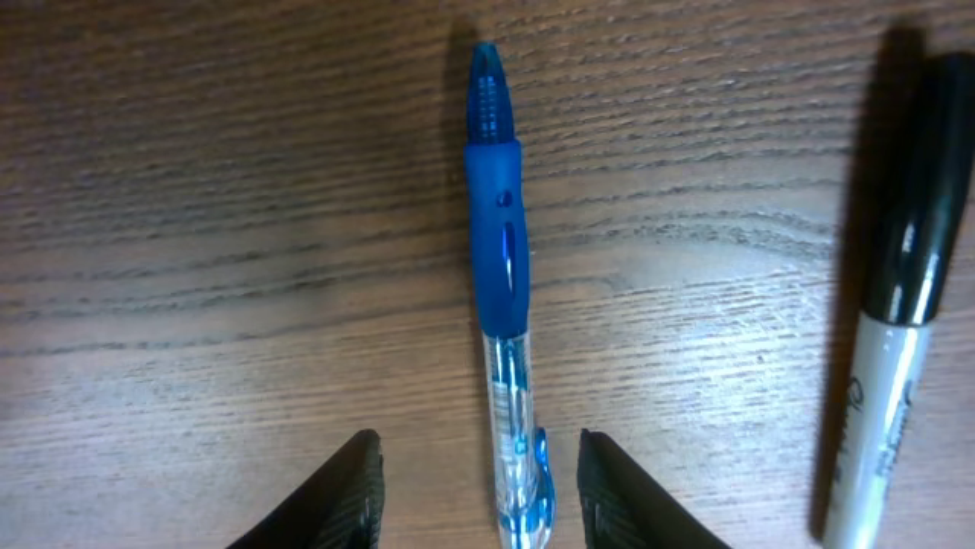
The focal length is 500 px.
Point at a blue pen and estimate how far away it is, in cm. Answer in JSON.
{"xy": [498, 290], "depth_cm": 10.4}
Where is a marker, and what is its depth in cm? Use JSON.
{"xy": [899, 305], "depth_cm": 10.0}
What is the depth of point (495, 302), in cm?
10.5
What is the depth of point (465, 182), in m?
0.10
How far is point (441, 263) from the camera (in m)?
0.11
